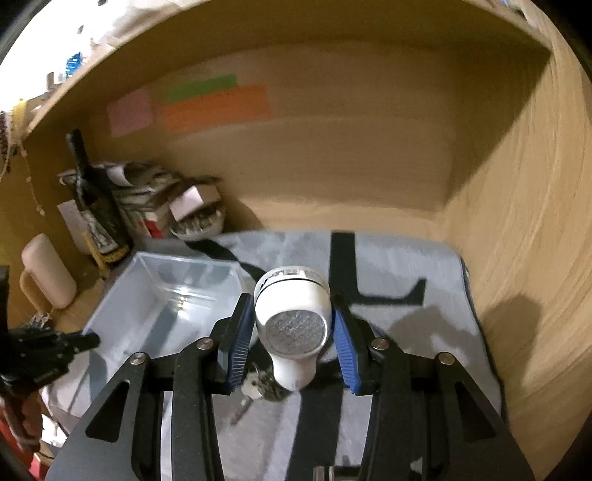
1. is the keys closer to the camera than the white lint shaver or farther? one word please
Farther.
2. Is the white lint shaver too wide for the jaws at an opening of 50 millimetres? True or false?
False.
